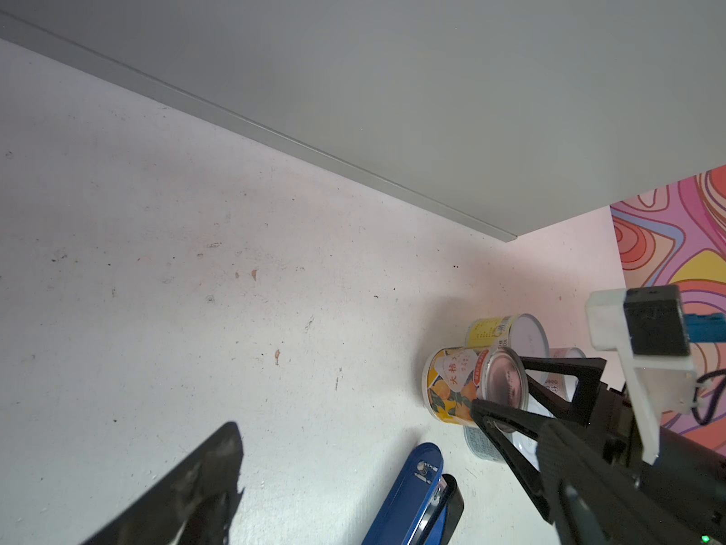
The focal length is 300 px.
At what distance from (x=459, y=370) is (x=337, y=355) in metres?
0.109

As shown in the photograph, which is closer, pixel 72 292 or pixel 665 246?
pixel 72 292

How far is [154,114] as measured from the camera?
24.1 cm

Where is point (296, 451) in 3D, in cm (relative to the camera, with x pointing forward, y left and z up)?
(24.3, 5.0, -12.8)

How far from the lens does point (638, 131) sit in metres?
0.218

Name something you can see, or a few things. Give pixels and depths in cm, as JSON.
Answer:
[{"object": "blue stapler", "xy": [409, 495], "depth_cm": 25.9}, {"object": "small yellow-orange can", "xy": [452, 384], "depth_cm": 26.6}]

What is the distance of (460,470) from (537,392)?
0.121 metres

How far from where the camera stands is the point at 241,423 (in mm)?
230

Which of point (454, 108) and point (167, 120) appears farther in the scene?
point (167, 120)

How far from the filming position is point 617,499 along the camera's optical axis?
6.1 cm

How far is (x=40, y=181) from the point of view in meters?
0.204

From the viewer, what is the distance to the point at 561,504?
0.080m

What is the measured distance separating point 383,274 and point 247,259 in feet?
0.427

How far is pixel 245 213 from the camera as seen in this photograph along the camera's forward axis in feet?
0.850

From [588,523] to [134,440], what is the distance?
236 millimetres

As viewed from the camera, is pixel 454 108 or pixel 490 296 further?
pixel 490 296

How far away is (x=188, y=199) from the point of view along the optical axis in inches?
9.50

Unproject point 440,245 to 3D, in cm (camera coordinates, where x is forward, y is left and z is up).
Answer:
(36.7, -9.7, 3.1)
